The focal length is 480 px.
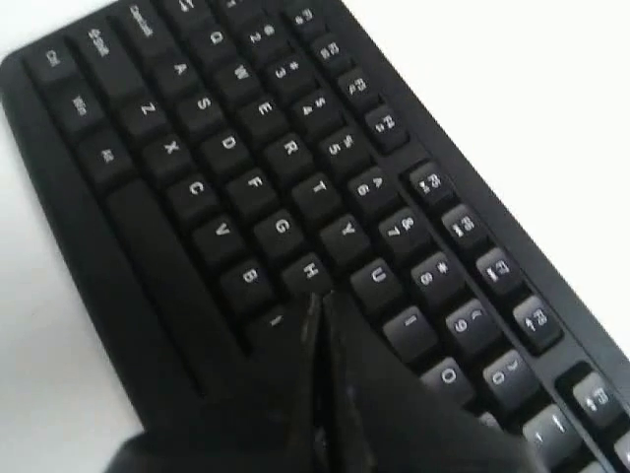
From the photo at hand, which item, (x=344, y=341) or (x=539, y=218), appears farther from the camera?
(x=539, y=218)

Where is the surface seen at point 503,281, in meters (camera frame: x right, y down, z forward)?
(0.064, 0.022, 0.164)

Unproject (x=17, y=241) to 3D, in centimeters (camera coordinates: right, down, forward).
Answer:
(-11.3, 0.9, 18.6)

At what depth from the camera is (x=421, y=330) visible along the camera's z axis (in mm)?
160

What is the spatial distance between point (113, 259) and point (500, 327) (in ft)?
0.437

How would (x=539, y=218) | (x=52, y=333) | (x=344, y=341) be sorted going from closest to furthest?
(x=344, y=341), (x=52, y=333), (x=539, y=218)

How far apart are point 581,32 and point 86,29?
21.8cm

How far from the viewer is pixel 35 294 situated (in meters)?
0.180

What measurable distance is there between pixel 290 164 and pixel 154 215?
0.052 m

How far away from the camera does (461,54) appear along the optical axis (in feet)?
0.718

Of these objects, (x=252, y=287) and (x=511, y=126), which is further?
(x=511, y=126)

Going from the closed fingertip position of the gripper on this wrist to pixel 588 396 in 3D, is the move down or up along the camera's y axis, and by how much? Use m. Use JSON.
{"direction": "down", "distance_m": 0.023}

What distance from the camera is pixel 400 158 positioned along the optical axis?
18.2 centimetres

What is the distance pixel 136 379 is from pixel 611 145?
0.210 m

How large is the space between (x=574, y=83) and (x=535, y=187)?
0.186 feet

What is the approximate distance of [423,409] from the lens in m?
0.066

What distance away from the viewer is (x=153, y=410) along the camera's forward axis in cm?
15.7

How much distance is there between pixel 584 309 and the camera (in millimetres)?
166

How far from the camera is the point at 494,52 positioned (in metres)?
0.220

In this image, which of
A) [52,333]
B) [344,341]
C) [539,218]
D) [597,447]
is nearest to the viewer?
[344,341]

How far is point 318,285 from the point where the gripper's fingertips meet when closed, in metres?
0.045

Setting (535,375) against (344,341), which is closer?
(344,341)

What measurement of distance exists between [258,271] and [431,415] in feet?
0.352

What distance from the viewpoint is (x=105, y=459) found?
16.3 centimetres

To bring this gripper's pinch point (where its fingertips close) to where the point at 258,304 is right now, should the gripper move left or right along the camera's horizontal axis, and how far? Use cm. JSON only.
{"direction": "left", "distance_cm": 2.0}

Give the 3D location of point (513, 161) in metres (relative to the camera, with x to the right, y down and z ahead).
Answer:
(0.083, -0.023, 0.204)

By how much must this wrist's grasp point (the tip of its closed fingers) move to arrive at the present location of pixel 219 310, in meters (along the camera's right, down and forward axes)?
(-0.033, -0.003, 0.041)
